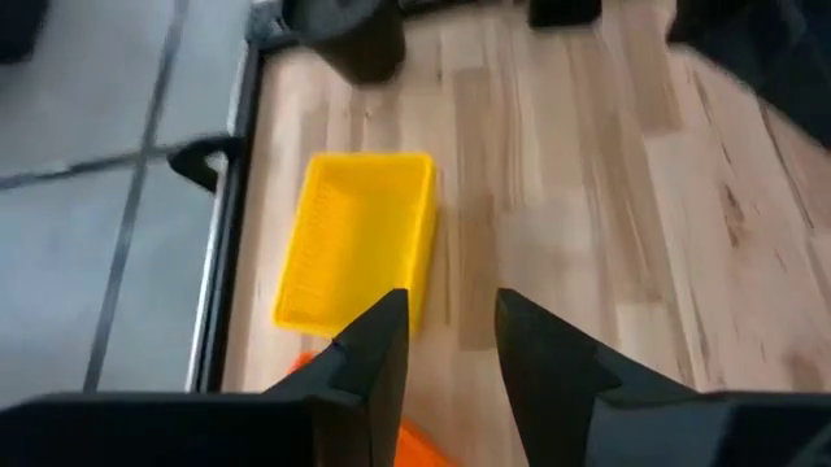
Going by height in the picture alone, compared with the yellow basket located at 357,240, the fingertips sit lower.
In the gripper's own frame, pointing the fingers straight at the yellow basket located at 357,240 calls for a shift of 69 millimetres to the left and 84 millimetres down.
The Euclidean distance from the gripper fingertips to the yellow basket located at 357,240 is 298 millimetres.
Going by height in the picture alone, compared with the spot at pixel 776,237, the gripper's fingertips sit lower.
